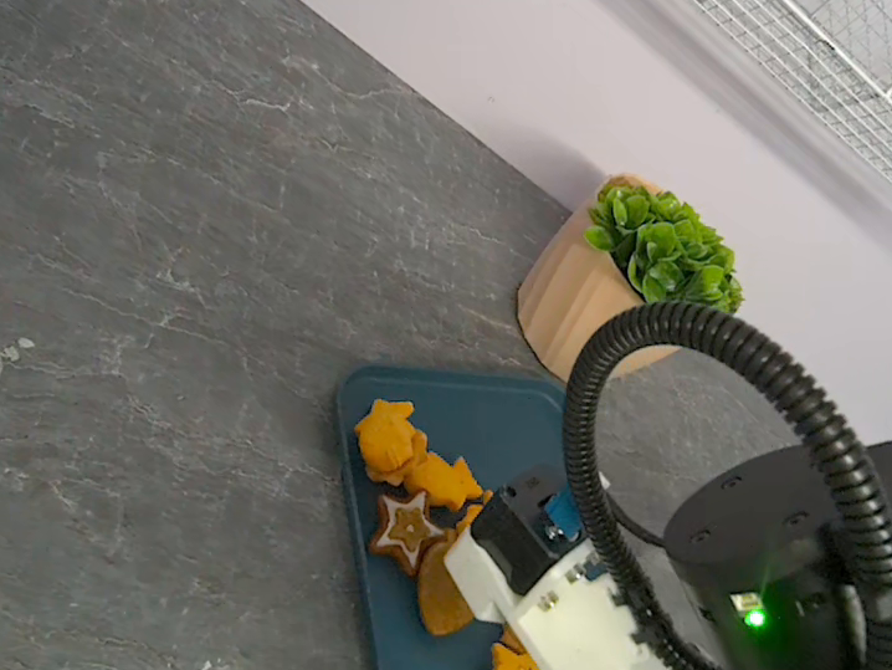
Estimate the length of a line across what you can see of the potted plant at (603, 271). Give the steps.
Real span ≈ 16.0 cm
Edges: (517, 306), (711, 229)
Apparent span = √((711 - 517)² + (306 - 229)²) = 209 px
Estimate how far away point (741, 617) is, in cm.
20.0
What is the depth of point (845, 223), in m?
0.77
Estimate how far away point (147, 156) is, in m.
0.56
